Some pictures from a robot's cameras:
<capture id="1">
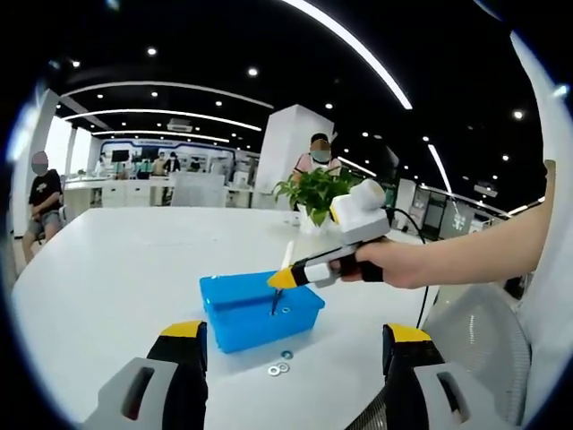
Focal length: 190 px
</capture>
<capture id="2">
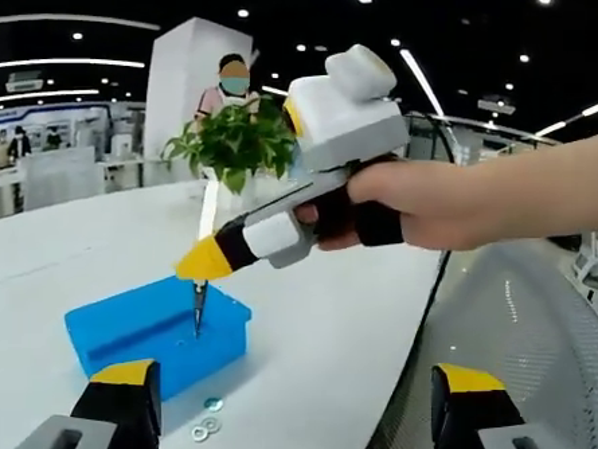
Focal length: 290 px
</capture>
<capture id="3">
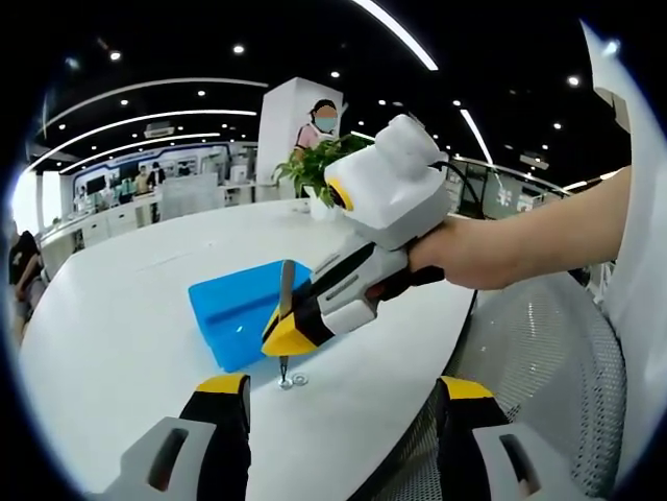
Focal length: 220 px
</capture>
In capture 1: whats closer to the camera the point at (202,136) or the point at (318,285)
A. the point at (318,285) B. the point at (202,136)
A
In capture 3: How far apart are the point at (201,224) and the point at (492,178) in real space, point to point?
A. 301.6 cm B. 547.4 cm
B
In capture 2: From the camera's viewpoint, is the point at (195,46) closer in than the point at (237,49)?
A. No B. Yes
B
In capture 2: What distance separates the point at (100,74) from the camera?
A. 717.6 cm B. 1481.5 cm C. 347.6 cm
C
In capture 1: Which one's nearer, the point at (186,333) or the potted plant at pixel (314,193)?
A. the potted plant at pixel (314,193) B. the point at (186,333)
B
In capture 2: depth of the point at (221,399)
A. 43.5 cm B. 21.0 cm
B
